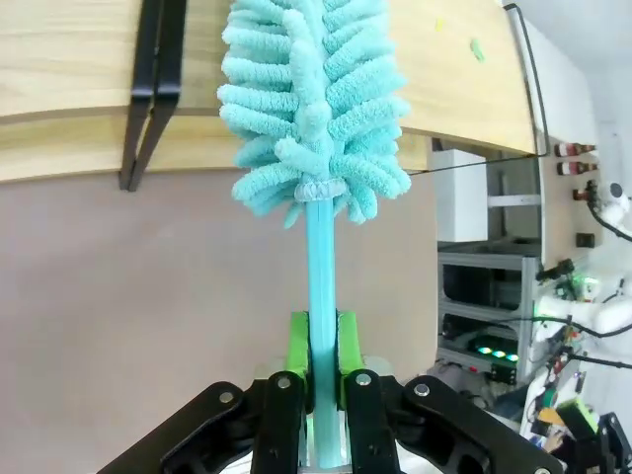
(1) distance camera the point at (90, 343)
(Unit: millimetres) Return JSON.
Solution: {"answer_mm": 421}
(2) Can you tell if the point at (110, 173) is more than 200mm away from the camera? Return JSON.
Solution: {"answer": true}
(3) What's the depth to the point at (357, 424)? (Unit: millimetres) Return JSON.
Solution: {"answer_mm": 85}
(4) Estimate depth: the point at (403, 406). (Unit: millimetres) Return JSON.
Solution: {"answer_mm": 95}
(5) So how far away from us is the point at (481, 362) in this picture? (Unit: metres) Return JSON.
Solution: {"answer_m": 1.648}
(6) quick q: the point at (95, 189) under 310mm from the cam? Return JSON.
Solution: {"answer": false}
